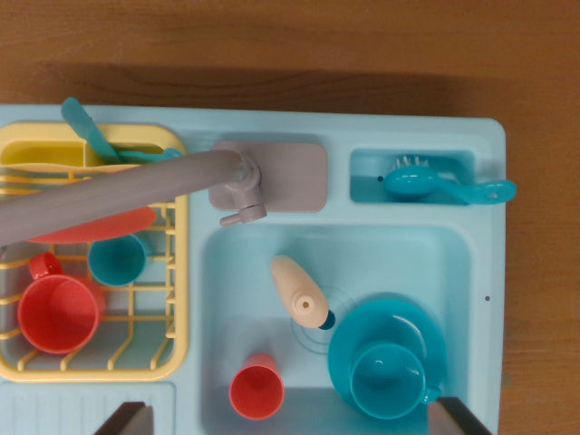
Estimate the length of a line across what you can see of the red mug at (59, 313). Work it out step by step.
Physical size ≈ 6.1 cm
Edge pixels: (51, 354), (67, 275)
Size in pixels = √((67 − 51)² + (354 − 275)²) = 81 px
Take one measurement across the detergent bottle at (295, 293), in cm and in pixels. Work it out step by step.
Physical size ≈ 2.6 cm
Edge pixels: (282, 301), (314, 282)
Size in pixels = √((314 − 282)² + (301 − 282)²) = 37 px
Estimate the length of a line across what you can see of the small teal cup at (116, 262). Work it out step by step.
Physical size ≈ 4.7 cm
Edge pixels: (89, 268), (147, 256)
Size in pixels = √((147 − 89)² + (268 − 256)²) = 59 px
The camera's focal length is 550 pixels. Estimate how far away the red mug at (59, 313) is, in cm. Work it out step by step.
Distance = focal length × physical size / size in pixels = 550 × 6.1 / 81 = 41.4 cm
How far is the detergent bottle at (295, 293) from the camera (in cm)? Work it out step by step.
Distance = focal length × physical size / size in pixels = 550 × 2.6 / 37 = 38.6 cm
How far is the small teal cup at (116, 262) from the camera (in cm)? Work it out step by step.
Distance = focal length × physical size / size in pixels = 550 × 4.7 / 59 = 43.8 cm
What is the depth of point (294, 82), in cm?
50.6
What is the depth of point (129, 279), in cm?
41.5
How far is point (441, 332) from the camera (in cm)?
45.8
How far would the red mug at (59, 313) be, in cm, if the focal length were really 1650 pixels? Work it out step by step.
Distance = focal length × physical size / size in pixels = 1650 × 6.1 / 81 = 124.3 cm
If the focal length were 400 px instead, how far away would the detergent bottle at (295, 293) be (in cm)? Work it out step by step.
Distance = focal length × physical size / size in pixels = 400 × 2.6 / 37 = 28.1 cm
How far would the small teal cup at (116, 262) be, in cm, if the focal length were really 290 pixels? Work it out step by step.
Distance = focal length × physical size / size in pixels = 290 × 4.7 / 59 = 23.1 cm
